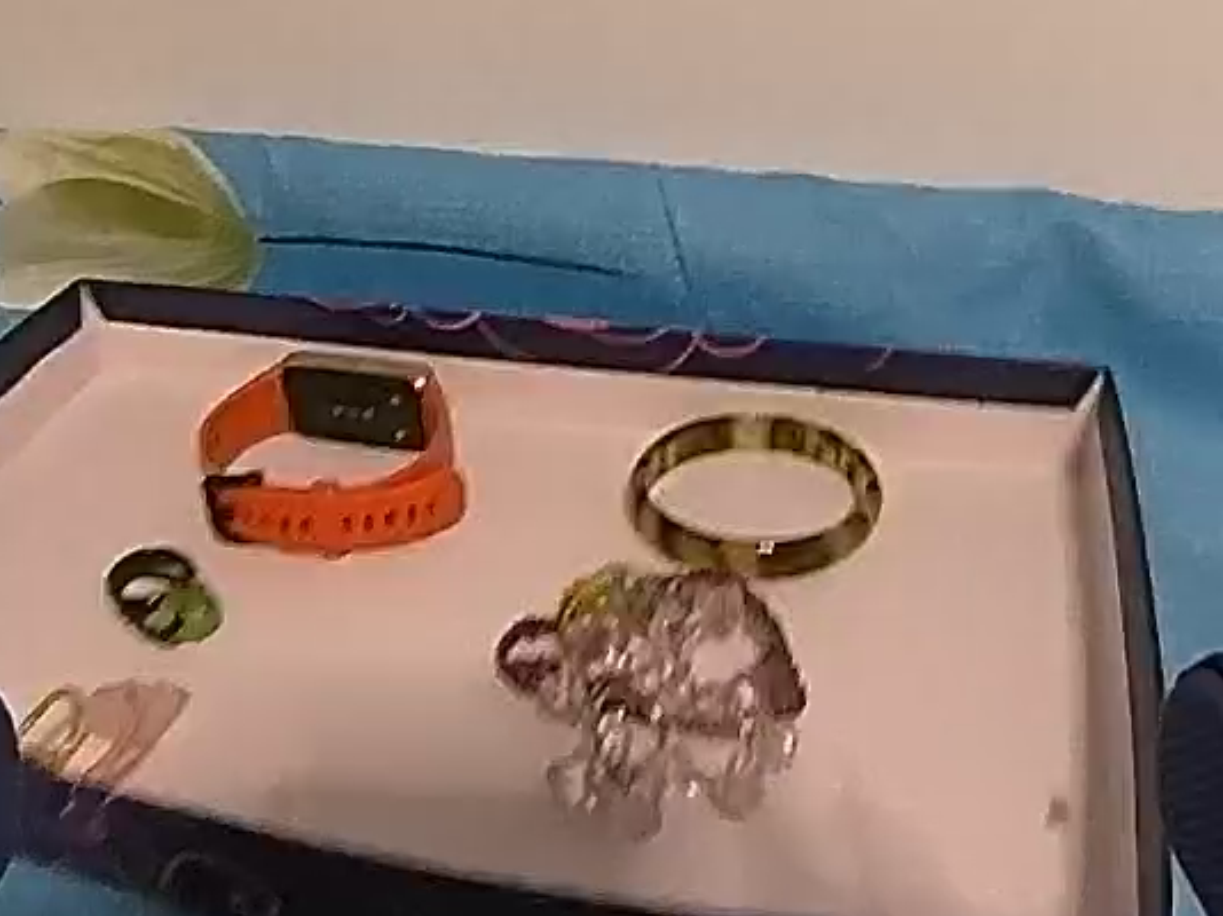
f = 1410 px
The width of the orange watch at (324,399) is 67 millimeters.
